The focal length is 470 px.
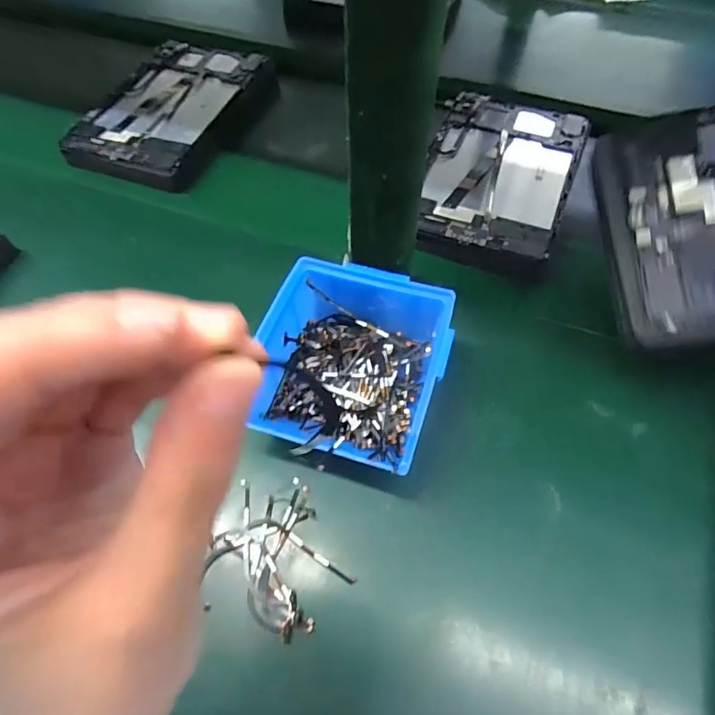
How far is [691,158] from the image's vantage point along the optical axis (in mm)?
296

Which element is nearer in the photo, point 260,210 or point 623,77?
point 260,210

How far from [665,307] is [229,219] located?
399 millimetres

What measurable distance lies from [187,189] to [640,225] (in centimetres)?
41.9

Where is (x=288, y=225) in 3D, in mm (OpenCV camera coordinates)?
(-76, -146, 514)

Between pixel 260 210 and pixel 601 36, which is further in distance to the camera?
pixel 601 36

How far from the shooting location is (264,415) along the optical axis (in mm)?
329

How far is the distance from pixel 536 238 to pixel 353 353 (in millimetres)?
208

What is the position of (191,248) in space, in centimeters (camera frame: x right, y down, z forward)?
(-16.3, -10.7, 45.6)

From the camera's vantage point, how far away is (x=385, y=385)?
1.131 ft

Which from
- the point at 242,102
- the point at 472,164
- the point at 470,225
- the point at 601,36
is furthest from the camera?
the point at 601,36

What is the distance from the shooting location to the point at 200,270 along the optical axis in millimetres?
448

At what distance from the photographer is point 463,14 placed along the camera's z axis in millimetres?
770

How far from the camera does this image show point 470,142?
507 millimetres

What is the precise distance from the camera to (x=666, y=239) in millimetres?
285

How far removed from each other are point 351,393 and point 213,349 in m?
0.259

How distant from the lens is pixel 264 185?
53.2cm

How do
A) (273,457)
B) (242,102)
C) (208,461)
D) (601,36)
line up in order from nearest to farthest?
1. (208,461)
2. (273,457)
3. (242,102)
4. (601,36)

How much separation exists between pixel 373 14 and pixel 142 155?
36.0 cm

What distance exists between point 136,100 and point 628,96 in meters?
0.772

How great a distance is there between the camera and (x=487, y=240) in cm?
42.1

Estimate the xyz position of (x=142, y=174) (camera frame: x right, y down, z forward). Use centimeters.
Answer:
(-22.6, -19.3, 49.0)

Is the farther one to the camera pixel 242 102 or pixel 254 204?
pixel 242 102
